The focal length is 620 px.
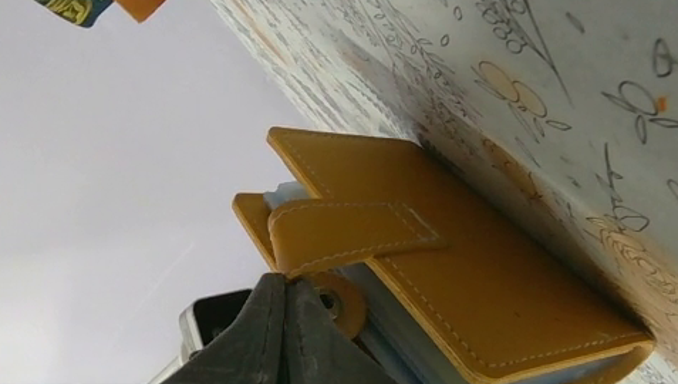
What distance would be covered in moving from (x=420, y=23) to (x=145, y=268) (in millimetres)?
758

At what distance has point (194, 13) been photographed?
0.59 meters

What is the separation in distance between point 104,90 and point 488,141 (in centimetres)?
52.2

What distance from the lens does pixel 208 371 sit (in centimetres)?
8.4

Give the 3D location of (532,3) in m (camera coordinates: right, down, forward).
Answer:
(0.025, -0.024, 0.082)

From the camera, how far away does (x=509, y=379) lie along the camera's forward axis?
13.0 centimetres

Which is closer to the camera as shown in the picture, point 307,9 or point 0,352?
point 307,9

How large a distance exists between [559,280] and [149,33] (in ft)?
1.68

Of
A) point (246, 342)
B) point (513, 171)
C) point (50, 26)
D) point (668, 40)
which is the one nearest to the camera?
point (668, 40)

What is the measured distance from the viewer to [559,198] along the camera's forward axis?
0.457ft

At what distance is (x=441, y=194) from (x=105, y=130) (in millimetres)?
517

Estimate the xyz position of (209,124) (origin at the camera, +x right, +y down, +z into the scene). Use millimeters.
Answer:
(-153, -79, 714)

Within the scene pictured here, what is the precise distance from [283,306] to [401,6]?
0.06m

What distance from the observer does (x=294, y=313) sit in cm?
11.4

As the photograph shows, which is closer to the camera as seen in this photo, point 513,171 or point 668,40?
point 668,40

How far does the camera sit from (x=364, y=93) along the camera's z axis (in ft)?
0.80

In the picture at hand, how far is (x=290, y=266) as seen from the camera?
0.14m

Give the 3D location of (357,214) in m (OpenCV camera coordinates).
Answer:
(0.004, 0.006, 0.163)

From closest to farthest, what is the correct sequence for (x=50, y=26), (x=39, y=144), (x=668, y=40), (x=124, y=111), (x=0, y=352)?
(x=668, y=40)
(x=50, y=26)
(x=39, y=144)
(x=124, y=111)
(x=0, y=352)

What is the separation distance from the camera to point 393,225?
0.17 meters

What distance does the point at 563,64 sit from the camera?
0.290 ft

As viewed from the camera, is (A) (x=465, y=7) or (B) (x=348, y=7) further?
(B) (x=348, y=7)
